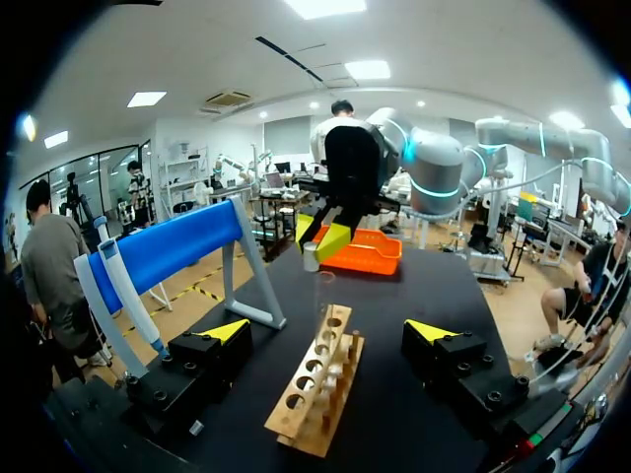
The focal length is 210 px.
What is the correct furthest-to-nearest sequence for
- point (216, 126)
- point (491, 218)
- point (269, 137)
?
point (269, 137) > point (216, 126) > point (491, 218)

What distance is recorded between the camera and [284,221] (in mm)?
2894

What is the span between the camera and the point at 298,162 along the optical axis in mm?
5746

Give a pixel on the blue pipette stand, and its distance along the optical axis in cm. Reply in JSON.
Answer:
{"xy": [163, 251], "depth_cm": 21.2}

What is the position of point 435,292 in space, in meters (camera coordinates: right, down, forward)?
(0.309, 0.129, 0.523)

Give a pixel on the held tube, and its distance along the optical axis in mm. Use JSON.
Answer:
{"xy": [313, 258], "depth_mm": 203}

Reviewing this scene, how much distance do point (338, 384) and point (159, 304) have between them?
206.6 cm

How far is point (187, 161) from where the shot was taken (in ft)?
11.644

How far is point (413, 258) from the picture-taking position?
71.8 centimetres

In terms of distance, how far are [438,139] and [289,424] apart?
0.452 metres

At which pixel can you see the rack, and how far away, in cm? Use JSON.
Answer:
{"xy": [315, 389], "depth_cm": 20.7}

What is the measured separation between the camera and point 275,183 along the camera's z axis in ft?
7.745

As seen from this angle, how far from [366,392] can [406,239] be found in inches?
108.56

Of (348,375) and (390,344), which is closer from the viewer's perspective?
(348,375)

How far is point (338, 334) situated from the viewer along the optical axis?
0.296 metres

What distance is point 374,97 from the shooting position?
335.2 centimetres

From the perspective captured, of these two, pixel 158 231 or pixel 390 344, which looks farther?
pixel 390 344

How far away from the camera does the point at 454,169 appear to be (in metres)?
0.285

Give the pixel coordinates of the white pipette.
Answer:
(123, 281)

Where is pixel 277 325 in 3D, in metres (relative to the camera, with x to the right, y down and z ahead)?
(-0.100, 0.166, 0.410)

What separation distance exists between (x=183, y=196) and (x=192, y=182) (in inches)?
14.84
